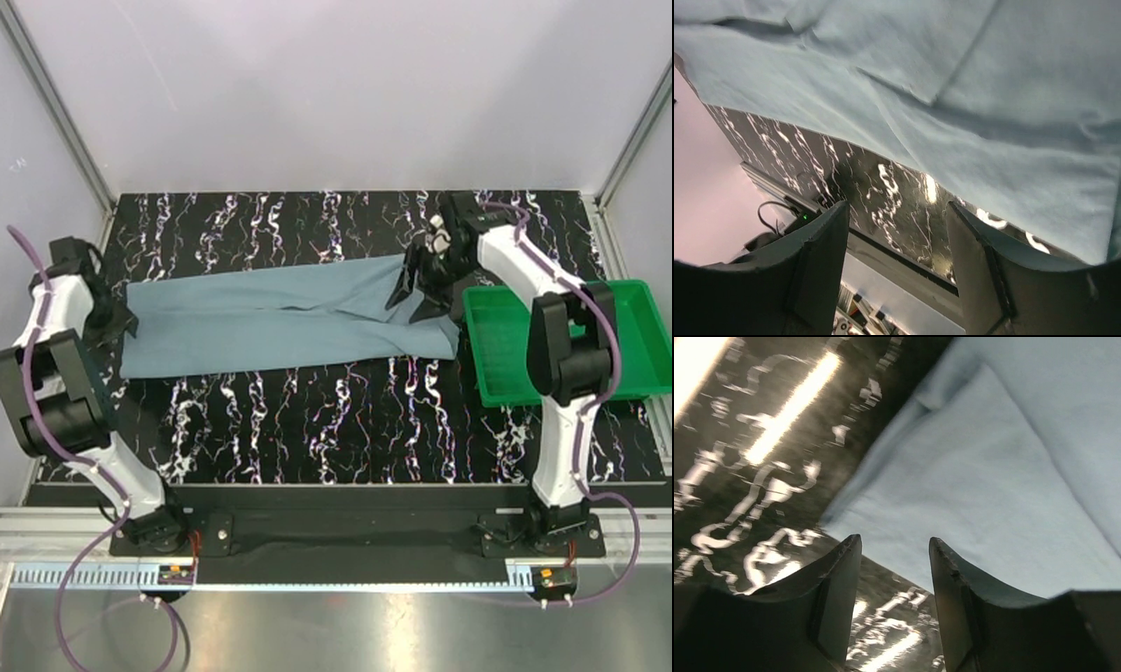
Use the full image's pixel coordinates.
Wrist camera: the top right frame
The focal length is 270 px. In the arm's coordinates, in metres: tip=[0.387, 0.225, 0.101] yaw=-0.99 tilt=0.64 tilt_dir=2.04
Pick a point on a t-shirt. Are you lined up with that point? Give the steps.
T-shirt: pixel (988, 105)
Spot straight below the gripper: (950, 147)
Error right in the image ≈ 0.014 m
Error up in the image ≈ 0.032 m
Image right, in the arm's axes = (cos(yaw), sin(yaw)) = (cos(-0.99), sin(-0.99)) = (0.549, -0.836)
Image up, in the arm's axes = (-sin(yaw), cos(yaw)) = (0.836, 0.549)
Move = error right · image right + error up · image up = 0.014 · (0.549, -0.836) + 0.032 · (0.836, 0.549) = (0.034, 0.006) m
New position = tip + move = (0.387, 0.225) + (0.034, 0.006) = (0.421, 0.231) m
Distance to move = √(0.034² + 0.006²) = 0.035 m
Lined up (within 0.02 m)? 0.035 ≥ 0.02, so no
